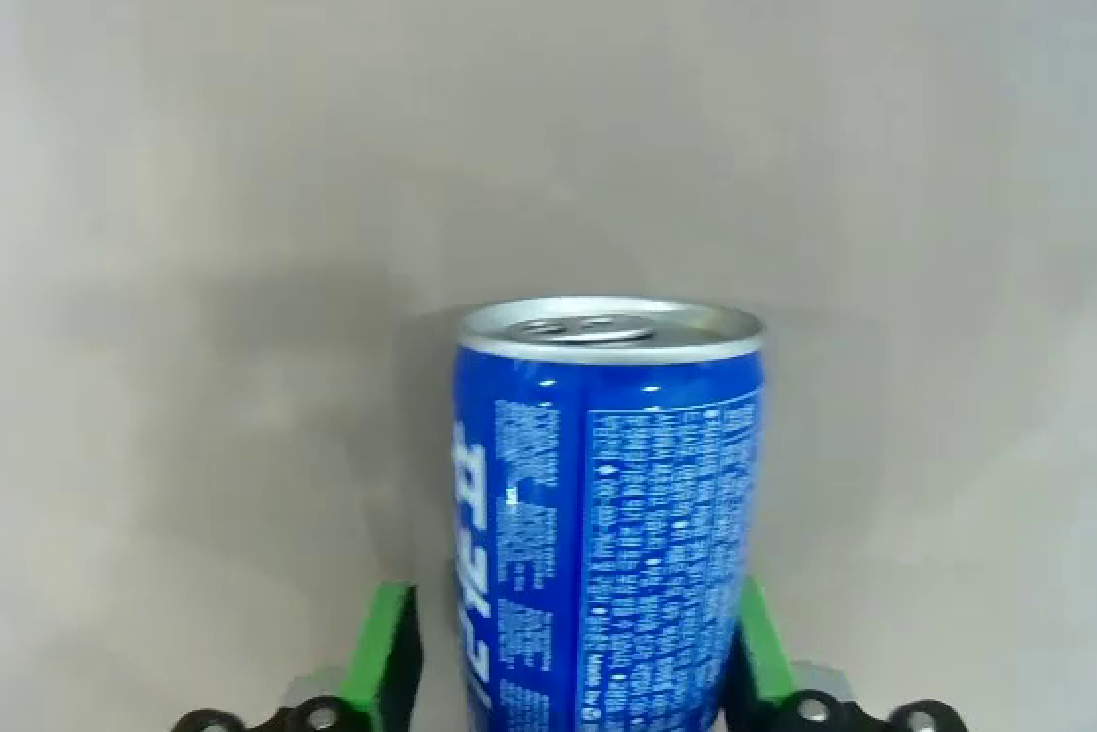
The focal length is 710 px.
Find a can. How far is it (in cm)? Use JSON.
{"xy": [611, 577], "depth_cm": 10.2}
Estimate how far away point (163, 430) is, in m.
0.153
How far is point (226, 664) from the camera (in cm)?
17.1
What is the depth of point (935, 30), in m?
0.117
